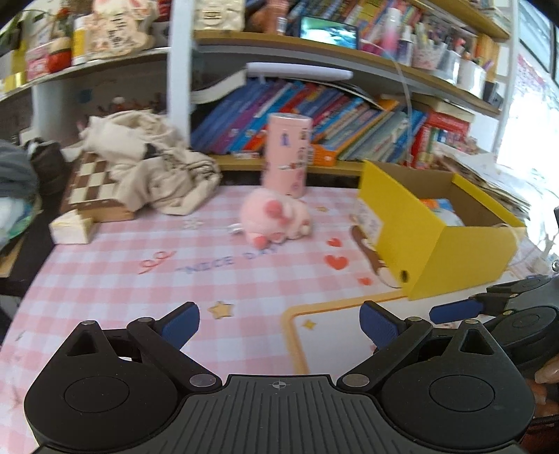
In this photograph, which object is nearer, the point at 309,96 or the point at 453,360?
the point at 453,360

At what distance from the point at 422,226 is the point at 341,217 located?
203 mm

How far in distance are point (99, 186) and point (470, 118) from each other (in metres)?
1.04

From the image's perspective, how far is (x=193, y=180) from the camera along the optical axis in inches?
18.73

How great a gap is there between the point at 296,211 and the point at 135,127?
36.5 cm

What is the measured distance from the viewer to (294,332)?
0.866 feet

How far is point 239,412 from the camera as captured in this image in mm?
48

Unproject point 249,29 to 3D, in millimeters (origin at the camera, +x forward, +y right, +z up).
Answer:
(416, -67, 449)

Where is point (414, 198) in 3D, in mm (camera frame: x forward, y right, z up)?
(298, 168, 54)

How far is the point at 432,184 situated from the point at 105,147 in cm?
61.0

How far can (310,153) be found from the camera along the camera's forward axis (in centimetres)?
57.7

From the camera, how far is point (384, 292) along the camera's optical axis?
324mm

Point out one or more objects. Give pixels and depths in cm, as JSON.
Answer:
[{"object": "upright pink cylinder tin", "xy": [287, 153], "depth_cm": 45.9}, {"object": "crumpled beige cloth", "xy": [147, 157], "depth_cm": 39.1}, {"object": "chessboard box", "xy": [94, 188], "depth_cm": 36.6}, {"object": "pink plush toy", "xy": [276, 218], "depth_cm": 35.0}, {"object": "yellow cardboard box", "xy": [437, 241], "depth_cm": 25.8}, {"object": "wooden block", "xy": [72, 228], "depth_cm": 31.9}]

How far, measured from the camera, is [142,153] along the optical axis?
1.248 feet

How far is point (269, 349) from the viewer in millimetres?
244

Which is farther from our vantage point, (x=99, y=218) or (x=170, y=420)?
(x=99, y=218)

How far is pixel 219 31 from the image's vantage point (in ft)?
1.22

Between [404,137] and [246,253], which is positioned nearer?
[246,253]
